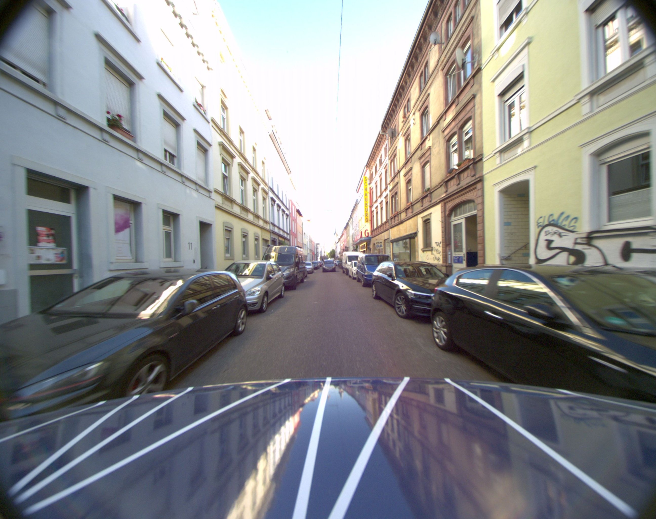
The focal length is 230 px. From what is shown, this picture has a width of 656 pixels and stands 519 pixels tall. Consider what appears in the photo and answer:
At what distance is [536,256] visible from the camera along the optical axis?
6.69 meters

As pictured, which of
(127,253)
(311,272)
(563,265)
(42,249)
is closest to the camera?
(42,249)

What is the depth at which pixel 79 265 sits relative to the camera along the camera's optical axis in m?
5.58

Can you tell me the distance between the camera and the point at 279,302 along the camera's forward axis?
958 cm

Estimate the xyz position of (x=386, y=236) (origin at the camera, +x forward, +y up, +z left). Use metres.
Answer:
(24.22, 2.66, -5.96)

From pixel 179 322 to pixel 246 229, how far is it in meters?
14.6

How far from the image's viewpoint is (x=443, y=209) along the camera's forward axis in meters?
11.9

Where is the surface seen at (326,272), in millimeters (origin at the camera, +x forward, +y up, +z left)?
(29198, -1290, 323)

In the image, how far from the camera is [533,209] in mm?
6649

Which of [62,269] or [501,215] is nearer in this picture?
[62,269]

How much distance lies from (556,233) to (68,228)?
12.3m

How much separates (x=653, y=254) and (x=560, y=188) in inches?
94.1

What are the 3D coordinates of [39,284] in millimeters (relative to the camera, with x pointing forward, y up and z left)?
(4954, -478, 6224)

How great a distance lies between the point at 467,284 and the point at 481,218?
6749mm

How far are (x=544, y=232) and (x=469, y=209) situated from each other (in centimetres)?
399

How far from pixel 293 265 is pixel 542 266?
9977 mm

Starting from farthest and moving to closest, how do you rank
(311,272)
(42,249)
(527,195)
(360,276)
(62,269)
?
1. (311,272)
2. (360,276)
3. (527,195)
4. (62,269)
5. (42,249)

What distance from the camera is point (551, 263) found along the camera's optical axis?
242 inches

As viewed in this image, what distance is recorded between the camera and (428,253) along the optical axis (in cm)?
1393

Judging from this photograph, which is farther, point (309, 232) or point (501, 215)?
point (309, 232)

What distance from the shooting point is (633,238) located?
444cm

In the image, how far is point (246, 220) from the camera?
1620 cm

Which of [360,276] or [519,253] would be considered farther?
[360,276]
